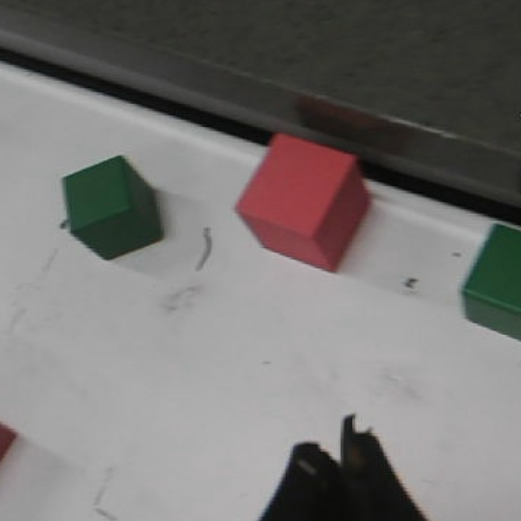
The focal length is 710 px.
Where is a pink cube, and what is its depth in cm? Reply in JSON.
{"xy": [305, 201], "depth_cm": 43.9}
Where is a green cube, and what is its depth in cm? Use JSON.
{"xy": [513, 285], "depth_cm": 40.1}
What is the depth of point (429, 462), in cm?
42.9
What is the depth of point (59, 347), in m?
0.517
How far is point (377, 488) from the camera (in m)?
0.095
